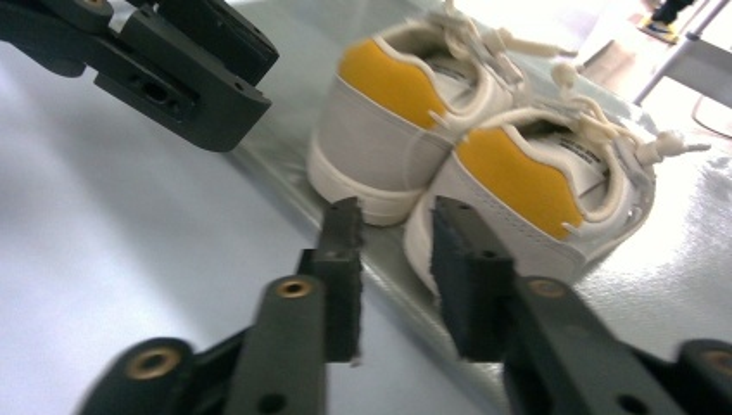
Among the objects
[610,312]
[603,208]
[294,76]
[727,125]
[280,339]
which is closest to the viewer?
[280,339]

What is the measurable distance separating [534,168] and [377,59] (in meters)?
0.066

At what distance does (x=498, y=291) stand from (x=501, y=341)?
0.010 m

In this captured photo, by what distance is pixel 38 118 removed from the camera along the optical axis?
0.179m

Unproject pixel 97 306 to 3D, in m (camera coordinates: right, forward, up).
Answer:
(-0.094, 0.130, -0.035)

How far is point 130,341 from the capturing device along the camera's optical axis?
0.125 metres

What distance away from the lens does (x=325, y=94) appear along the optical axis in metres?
0.229

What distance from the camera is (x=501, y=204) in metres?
0.099

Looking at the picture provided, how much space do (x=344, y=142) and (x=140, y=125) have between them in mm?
112

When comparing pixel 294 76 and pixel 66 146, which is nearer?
pixel 66 146

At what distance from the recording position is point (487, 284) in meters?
0.073

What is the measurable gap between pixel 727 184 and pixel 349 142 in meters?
0.261

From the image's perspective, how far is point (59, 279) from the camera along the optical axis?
134 millimetres

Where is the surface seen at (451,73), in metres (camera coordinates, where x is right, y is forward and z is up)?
(0.032, 0.139, 0.050)

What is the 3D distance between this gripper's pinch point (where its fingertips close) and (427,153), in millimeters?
43

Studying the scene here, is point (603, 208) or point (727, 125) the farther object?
point (727, 125)

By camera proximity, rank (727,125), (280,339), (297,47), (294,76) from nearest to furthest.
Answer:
(280,339) → (294,76) → (297,47) → (727,125)

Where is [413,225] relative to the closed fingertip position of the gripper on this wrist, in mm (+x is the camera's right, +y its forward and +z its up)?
(10, 32, -1)

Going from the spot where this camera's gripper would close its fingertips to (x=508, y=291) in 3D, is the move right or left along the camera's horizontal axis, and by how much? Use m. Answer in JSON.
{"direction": "right", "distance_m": 0.019}

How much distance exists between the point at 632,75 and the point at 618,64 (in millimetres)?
99

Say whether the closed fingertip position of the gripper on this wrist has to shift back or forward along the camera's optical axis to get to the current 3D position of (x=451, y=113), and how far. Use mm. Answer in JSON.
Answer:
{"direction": "forward", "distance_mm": 22}

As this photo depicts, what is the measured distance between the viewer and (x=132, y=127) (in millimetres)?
186

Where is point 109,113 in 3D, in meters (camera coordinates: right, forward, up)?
(-0.130, 0.189, 0.048)

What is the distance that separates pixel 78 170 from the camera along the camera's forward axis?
164mm

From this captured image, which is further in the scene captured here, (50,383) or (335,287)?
(50,383)

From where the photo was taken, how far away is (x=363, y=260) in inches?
6.21

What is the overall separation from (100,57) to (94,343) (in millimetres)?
90
